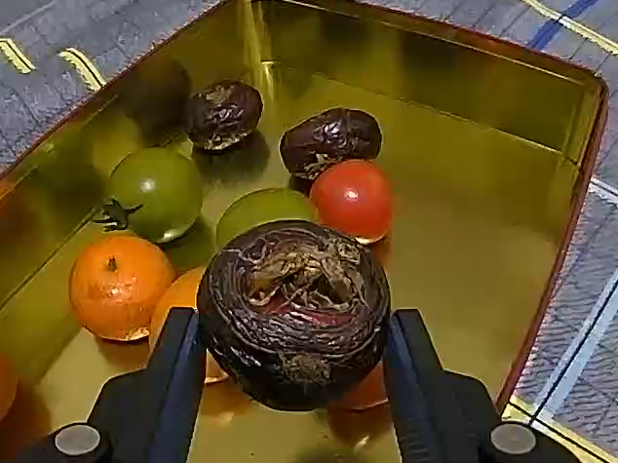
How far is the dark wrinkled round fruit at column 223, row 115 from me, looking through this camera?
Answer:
25.4 cm
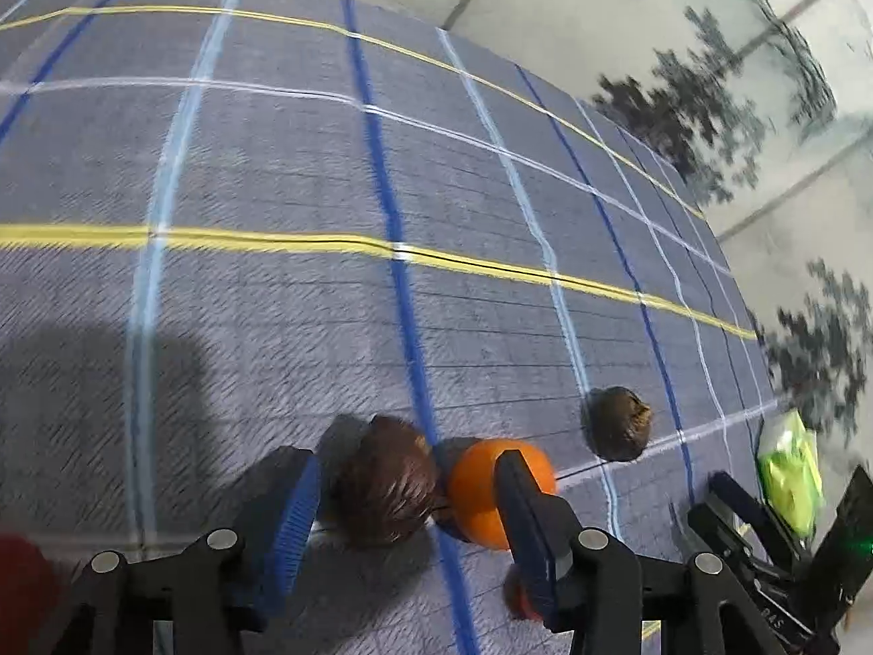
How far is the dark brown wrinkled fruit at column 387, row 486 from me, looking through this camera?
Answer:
10.6 cm
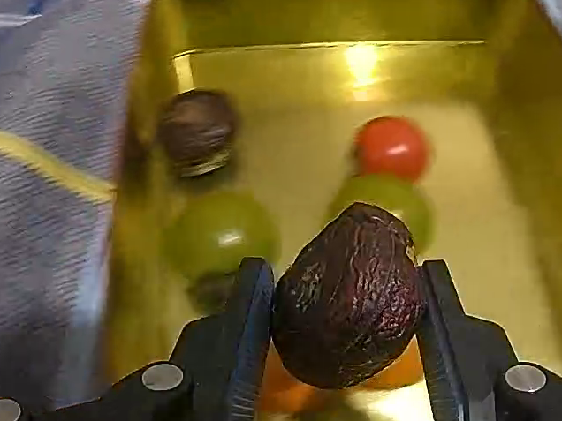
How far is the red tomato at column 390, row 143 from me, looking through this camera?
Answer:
20.2 cm
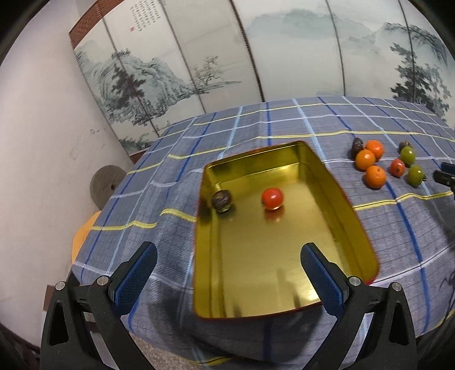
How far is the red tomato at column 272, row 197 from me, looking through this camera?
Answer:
22.9 cm
